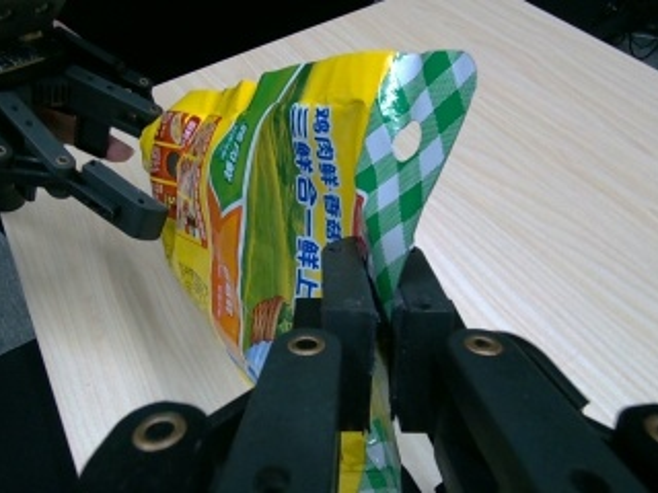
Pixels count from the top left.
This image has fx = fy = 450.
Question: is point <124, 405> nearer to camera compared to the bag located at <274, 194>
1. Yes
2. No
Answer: 2. No

